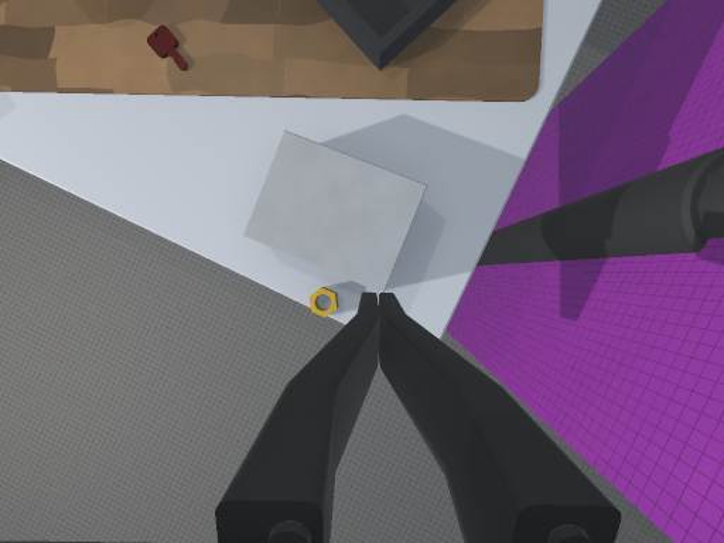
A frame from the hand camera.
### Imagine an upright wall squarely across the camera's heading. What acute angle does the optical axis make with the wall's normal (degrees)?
86 deg

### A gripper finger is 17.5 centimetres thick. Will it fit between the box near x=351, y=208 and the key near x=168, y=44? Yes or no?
No

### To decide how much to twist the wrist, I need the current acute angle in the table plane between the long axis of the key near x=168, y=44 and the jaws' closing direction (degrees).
48 deg

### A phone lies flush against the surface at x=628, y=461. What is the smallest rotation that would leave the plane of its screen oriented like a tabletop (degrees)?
90 deg

